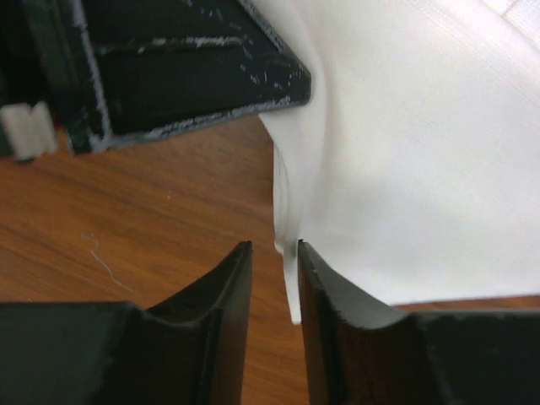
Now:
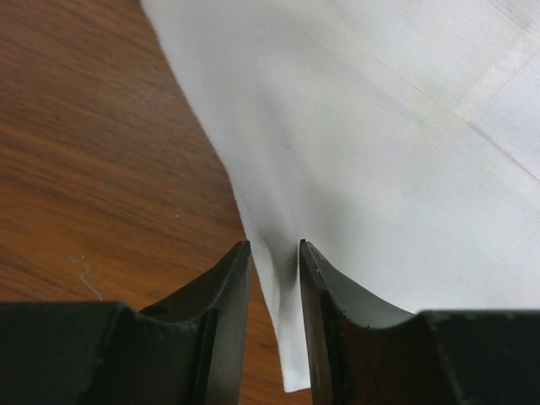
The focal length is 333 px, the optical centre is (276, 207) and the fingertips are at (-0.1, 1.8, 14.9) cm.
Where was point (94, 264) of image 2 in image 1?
[102, 241]
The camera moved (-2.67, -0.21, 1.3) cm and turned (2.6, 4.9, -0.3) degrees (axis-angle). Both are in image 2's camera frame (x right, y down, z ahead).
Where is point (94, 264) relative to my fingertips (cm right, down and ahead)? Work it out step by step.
In image 1: (102, 241)
Lens distortion: small
Without the rotation = (102, 241) rotated by (-2.6, -4.9, 0.3) degrees = (63, 257)
Shift in x = 63 - 94 = -31 px
Pixels from centre = 63 - 276 = -213 px
Depth = (focal length * move right - pixels from centre * move ahead) / shift = (333 * (-2.67) - (-213) * 1.3) / (-31) = (-889.11 - (-276.9)) / (-31) = -612.21 / (-31) = 19.7 cm
Right of the camera = (x - centre x) * depth / focal length = (94 - 276) * 19.7 / 333 = -10.8 cm
Down from the camera = (y - centre y) * depth / focal length = (264 - 207) * 19.7 / 333 = 3.4 cm
Offset = (right, down, depth) - fingertips = (-10.8, 3.4, 19.7) - (-0.1, 1.8, 14.9) = (-10.7, 1.6, 4.8) cm
Between the fingers? no
